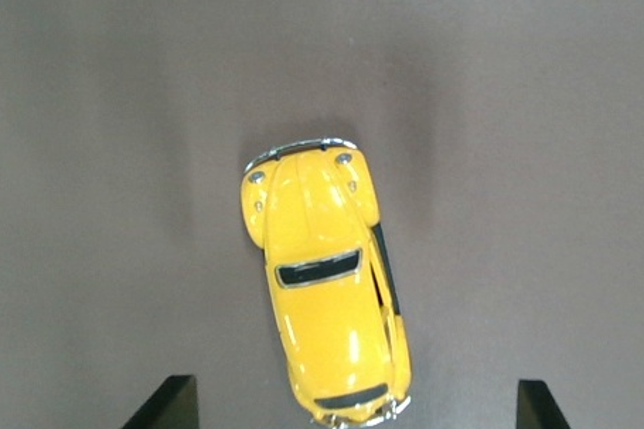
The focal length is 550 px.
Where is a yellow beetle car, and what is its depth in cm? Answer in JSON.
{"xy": [307, 196], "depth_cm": 18.3}
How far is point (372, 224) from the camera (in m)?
0.197
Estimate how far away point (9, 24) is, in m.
0.186
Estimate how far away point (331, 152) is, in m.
0.191
